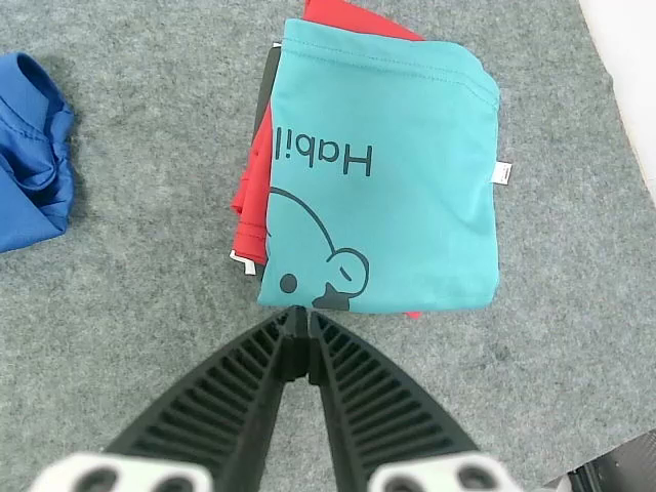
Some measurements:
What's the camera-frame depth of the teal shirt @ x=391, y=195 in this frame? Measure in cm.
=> 27.8 cm.
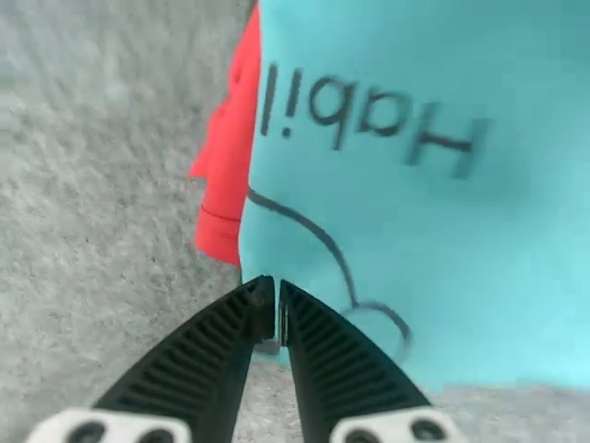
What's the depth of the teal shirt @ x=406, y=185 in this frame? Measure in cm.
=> 12.2 cm.
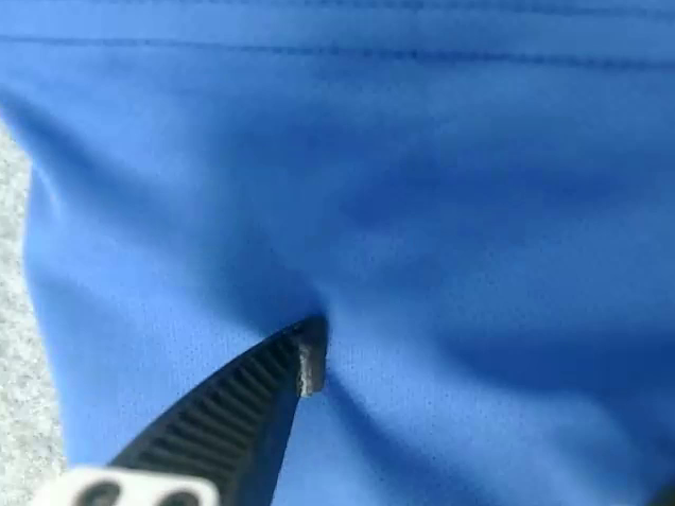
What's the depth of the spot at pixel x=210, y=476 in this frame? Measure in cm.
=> 8.0 cm.
